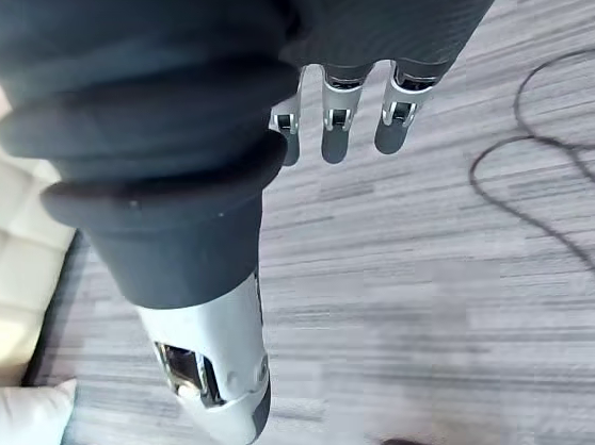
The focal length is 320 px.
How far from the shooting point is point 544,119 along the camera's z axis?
570 millimetres

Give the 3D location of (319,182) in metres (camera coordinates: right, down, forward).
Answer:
(0.049, -0.091, 0.729)

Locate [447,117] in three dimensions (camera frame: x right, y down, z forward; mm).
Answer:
(301, -211, 656)

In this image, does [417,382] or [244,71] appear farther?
[417,382]

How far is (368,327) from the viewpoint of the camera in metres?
0.564

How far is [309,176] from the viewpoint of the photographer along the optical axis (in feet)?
2.460

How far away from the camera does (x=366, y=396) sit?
526 millimetres

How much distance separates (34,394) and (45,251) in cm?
39.7

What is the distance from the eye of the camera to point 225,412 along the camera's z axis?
75mm

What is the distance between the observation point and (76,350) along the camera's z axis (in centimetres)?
85.6

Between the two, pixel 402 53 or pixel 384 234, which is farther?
pixel 384 234

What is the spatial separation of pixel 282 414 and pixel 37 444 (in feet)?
2.008

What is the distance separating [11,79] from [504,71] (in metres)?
0.796

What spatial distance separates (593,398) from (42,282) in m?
1.239

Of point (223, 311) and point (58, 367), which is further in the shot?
point (58, 367)

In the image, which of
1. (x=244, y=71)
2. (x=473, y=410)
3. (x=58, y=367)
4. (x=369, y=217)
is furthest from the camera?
(x=58, y=367)

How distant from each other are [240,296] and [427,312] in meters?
0.537

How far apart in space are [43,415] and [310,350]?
2.273 feet

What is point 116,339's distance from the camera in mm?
813

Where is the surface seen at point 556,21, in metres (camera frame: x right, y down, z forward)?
(0.505, -0.393, 0.634)

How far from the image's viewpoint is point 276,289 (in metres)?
0.667

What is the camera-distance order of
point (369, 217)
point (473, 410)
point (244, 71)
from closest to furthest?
1. point (244, 71)
2. point (473, 410)
3. point (369, 217)

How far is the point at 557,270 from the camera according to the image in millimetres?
480
